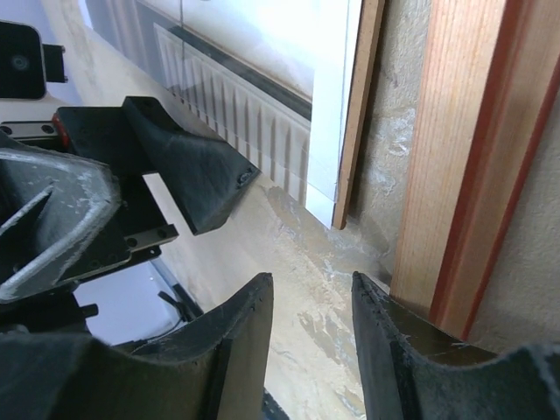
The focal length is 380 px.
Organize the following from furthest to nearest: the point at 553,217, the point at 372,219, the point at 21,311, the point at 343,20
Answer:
1. the point at 21,311
2. the point at 372,219
3. the point at 343,20
4. the point at 553,217

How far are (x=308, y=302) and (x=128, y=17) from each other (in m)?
0.207

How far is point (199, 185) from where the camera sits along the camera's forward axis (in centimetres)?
21.7

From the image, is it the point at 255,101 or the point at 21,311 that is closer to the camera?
the point at 255,101

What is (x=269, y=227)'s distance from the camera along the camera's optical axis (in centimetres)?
21.5

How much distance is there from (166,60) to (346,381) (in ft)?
0.694

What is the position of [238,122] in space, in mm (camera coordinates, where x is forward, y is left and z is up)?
(179, 19, 41)

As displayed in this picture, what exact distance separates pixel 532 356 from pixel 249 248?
230 millimetres

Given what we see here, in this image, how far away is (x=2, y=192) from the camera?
18.1 centimetres

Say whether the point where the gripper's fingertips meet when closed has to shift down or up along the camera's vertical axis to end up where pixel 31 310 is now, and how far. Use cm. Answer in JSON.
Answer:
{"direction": "down", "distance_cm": 4.3}

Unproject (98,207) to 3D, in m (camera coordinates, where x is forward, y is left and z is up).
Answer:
(0.137, 0.062, 0.001)

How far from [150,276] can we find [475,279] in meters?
0.748

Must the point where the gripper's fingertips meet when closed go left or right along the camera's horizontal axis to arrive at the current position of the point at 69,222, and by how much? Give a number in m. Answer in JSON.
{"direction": "left", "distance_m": 0.090}

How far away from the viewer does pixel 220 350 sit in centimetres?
7.3

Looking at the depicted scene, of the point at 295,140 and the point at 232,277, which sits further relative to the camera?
the point at 232,277

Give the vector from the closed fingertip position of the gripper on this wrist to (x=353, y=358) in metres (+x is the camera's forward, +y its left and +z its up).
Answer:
(0.050, -0.026, -0.050)

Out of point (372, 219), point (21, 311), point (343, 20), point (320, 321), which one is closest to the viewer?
point (343, 20)

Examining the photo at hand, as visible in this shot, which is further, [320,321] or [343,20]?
[320,321]

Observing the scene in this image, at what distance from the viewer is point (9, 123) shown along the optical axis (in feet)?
0.705

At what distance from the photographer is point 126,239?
22.3cm

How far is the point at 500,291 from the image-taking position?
10.3 centimetres

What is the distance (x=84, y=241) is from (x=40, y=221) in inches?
1.03

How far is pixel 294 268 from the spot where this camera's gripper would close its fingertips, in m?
0.063

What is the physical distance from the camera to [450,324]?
0.118 metres

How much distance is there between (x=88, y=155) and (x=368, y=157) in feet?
0.557

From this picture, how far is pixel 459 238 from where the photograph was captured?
0.097m

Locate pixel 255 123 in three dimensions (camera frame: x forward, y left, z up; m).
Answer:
(0.167, 0.010, 0.037)
